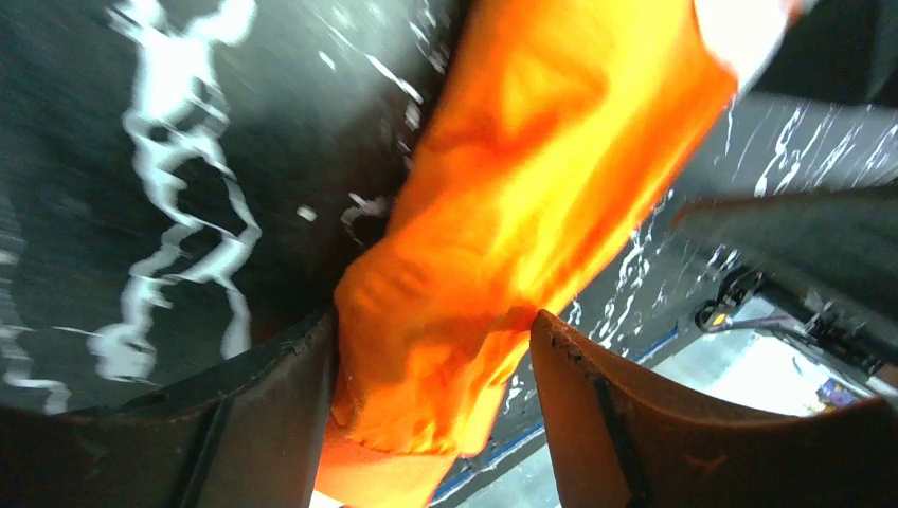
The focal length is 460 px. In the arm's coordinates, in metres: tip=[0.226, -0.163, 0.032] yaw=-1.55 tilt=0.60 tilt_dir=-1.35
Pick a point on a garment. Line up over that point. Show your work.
Garment: at (593, 84)
Spot straight below the gripper: (433, 312)
Error right in the image ≈ 0.034 m
Error up in the image ≈ 0.074 m
Image right, in the arm's axes = (cos(yaw), sin(yaw)) = (cos(-1.55), sin(-1.55)) = (0.021, -1.000)
Image up, in the arm's axes = (-sin(yaw), cos(yaw)) = (1.000, 0.021)
Move = error right × image right + error up × image up = 0.034 × (0.021, -1.000) + 0.074 × (1.000, 0.021) = (0.075, -0.032) m
Goal = tip + move = (0.226, -0.163) + (0.075, -0.032) = (0.301, -0.195) m
Length of the move = √(0.075² + (-0.032)²) = 0.082 m
Already lined up (within 0.02 m)? 0.082 ≥ 0.02, so no
